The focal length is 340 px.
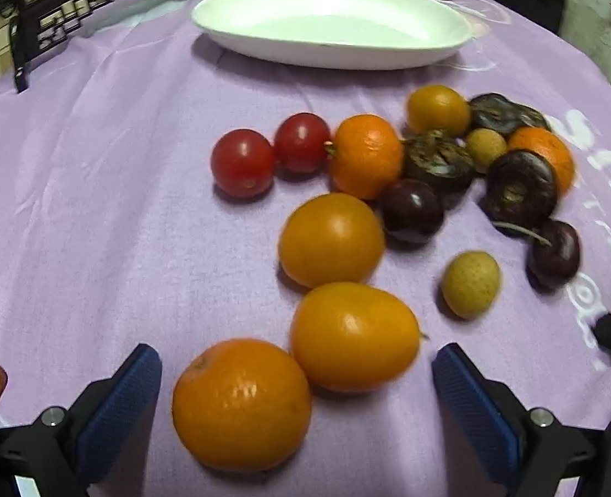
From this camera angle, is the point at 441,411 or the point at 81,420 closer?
the point at 81,420

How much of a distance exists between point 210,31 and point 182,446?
0.25 m

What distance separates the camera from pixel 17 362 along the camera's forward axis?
10.3 centimetres

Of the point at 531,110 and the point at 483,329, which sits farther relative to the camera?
the point at 531,110

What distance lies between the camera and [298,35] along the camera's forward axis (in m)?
0.26

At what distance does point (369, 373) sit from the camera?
89 millimetres

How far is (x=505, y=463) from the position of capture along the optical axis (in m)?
0.06

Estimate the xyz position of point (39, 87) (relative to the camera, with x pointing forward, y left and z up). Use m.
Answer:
(0.256, 0.294, 0.180)

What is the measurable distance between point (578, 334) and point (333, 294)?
0.12m

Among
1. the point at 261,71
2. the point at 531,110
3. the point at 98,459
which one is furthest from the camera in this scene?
the point at 261,71

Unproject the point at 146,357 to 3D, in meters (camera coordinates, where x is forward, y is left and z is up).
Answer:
(0.098, 0.052, -0.036)

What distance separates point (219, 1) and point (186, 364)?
334 mm

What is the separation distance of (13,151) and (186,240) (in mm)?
205

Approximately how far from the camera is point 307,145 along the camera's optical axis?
0.15 meters

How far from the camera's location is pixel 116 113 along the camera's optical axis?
0.662 ft

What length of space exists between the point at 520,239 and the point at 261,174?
128mm

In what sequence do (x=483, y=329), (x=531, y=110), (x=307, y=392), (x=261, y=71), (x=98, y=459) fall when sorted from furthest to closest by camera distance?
(x=261, y=71) → (x=531, y=110) → (x=483, y=329) → (x=307, y=392) → (x=98, y=459)

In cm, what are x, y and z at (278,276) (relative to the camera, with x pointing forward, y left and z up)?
(13.2, 1.1, -1.1)

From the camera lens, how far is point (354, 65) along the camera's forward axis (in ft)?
0.65

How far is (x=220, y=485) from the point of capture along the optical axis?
0.285 feet

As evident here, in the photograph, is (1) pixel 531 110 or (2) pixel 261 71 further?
(2) pixel 261 71

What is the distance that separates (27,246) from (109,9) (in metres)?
0.41

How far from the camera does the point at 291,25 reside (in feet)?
0.92
